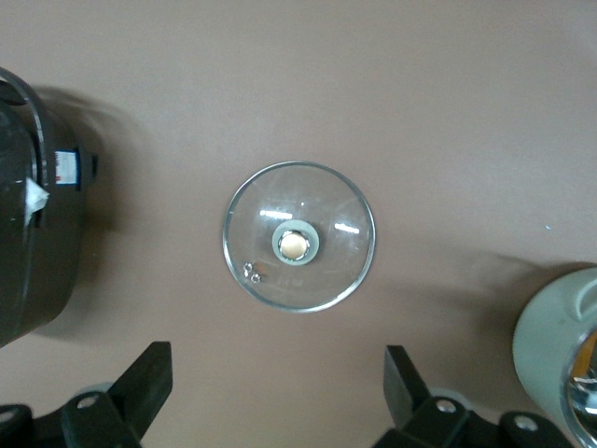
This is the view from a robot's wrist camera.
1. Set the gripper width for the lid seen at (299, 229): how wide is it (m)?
About 0.241 m
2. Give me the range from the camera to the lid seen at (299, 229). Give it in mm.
About 535 mm
